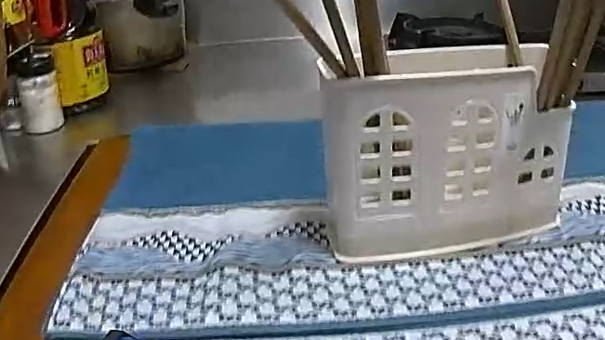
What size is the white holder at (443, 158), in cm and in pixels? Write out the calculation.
True size: about 15.7 cm
Edge pixels: (443, 48), (457, 250)
Size in the image = sqrt((457 - 443)^2 + (250 - 48)^2) = 202 px
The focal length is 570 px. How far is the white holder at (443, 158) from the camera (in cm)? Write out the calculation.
Depth = focal length * true size / size in the image = 570 * 15.7 / 202 = 44.3 cm
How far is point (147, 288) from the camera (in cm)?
38.9
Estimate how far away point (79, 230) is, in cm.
47.3
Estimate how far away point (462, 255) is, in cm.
43.6
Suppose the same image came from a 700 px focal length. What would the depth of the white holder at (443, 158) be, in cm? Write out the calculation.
Depth = focal length * true size / size in the image = 700 * 15.7 / 202 = 54.4 cm
